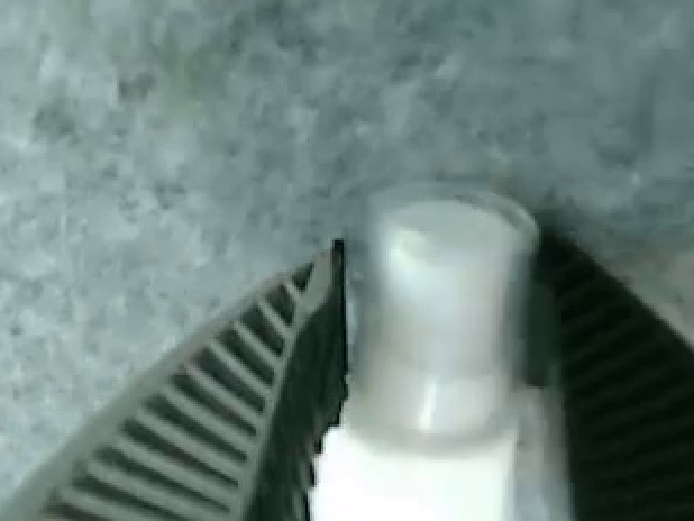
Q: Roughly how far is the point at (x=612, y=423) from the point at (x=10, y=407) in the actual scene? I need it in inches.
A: 3.3 in.
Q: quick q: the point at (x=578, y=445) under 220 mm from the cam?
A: Yes.
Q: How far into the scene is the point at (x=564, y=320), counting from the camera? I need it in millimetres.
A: 112 mm.
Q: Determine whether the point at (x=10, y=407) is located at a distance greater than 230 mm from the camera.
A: No.
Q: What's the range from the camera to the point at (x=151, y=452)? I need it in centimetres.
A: 9.9 cm.
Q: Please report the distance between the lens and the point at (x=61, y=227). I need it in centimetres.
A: 13.1 cm.
